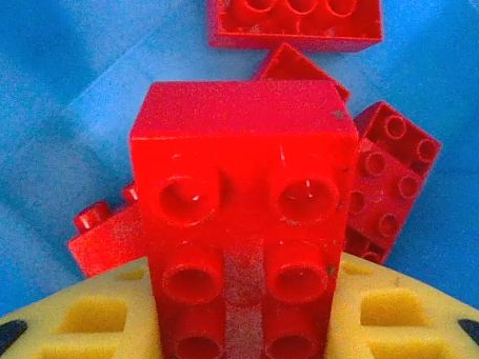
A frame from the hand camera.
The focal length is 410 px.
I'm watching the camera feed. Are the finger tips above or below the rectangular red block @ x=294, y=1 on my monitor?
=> Below.
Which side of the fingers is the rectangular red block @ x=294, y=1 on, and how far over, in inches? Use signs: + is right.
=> 0.8
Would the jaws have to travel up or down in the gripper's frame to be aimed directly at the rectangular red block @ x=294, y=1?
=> up
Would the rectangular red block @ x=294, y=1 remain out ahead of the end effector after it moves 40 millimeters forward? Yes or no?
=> Yes.
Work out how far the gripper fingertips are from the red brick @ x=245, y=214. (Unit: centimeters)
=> 3.8
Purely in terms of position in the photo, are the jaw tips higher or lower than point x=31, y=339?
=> Higher.
